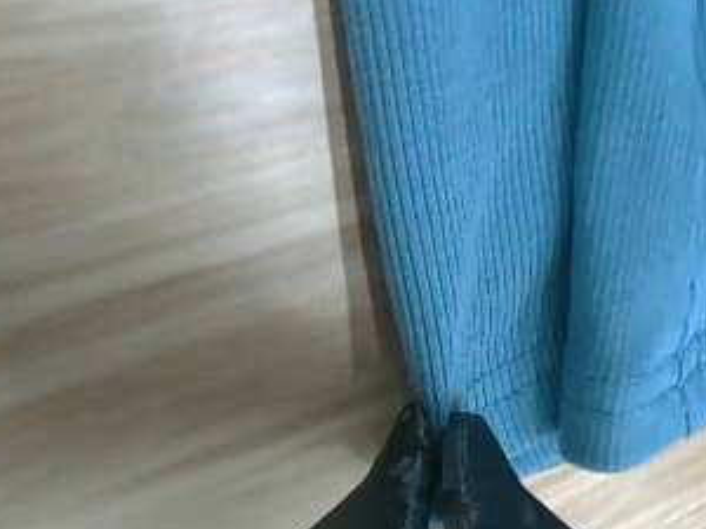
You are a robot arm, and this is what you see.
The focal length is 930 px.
Q1. For this image, determine the depth of the spot at <276, 320>. Report lengths in cm. Tell me briefly.
A1. Around 13.5 centimetres.

Q2. How far is the spot at <67, 513> from where the picture was taken? Report lengths in cm. Tell me briefly.
A2. About 12.9 centimetres from the camera.

Q3. How far would I have to move to get from the spot at <598, 382> to the spot at <688, 170> in a straight line? Report lengths in cm. Answer in a sentence.
A3. My estimate is 3.7 centimetres.

Q4. If I'm looking through this camera, how far away is the spot at <688, 170>? Report lengths in cm. Answer in a sentence.
A4. It's roughly 14.1 centimetres from the lens.

Q5. distance from camera to the spot at <598, 382>? Report lengths in cm. Tell me briefly.
A5. 14.7 centimetres.

Q6. Estimate the distance that separates the spot at <650, 356> and the spot at <467, 318>. Report lengths in cm. Tell me briefly.
A6. Approximately 3.3 centimetres.

